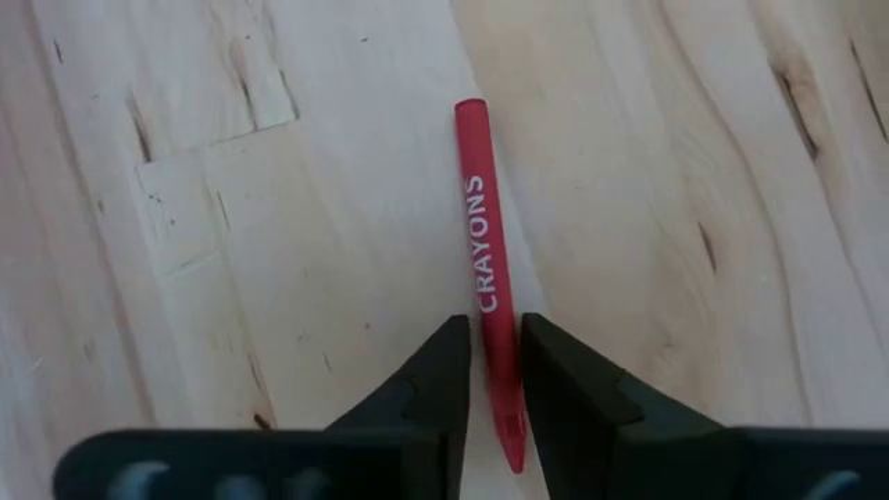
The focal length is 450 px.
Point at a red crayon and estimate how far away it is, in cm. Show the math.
Position in the image: (474, 129)
Endpoints: (469, 100), (516, 472)
Size in the image = √((516 - 469)² + (472 - 100)²) = 375 px
True size ≈ 7.8 cm
Distance from the camera = focal length · true size / size in the image = 450 · 7.8 / 375 = 9.4 cm
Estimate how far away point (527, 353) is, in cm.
8.3
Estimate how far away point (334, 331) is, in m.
0.09
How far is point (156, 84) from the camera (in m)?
0.09
